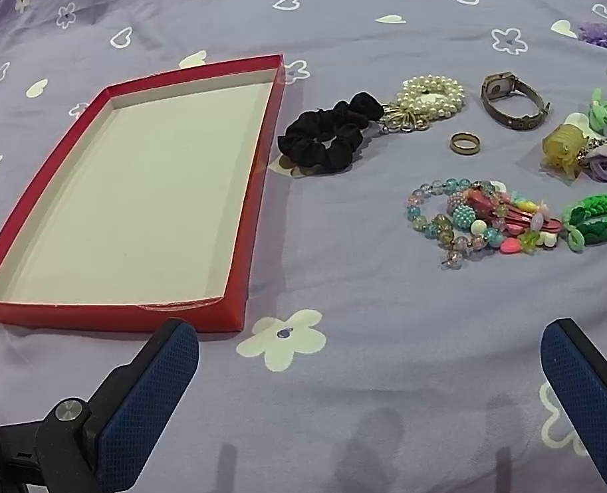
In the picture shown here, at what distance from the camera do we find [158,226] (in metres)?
0.28

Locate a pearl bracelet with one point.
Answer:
(431, 96)

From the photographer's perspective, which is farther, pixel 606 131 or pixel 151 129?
pixel 151 129

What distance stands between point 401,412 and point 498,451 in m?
0.04

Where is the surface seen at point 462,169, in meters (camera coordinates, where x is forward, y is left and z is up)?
(0.268, -0.110, 0.053)

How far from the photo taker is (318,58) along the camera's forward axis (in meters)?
0.40

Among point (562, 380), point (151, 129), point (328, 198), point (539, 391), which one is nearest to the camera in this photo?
point (562, 380)

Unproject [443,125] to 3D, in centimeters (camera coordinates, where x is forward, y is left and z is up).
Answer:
(30.5, -11.0, 9.7)

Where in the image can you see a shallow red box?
(230,272)

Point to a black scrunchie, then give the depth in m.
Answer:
[326, 134], 0.294 m

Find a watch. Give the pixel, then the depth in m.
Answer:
[512,99], 0.317 m

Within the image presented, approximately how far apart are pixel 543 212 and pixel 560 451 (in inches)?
5.42

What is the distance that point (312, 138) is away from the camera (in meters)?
0.29

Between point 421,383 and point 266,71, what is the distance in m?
0.34

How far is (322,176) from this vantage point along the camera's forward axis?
28.0cm

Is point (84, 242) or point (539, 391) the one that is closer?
point (539, 391)

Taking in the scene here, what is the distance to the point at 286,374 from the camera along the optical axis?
0.581 ft

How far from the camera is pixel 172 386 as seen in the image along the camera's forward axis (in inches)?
3.84

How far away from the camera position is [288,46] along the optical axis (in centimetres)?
42.6

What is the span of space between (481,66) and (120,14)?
0.50m

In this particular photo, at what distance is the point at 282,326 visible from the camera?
198 mm

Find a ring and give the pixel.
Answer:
(464, 143)
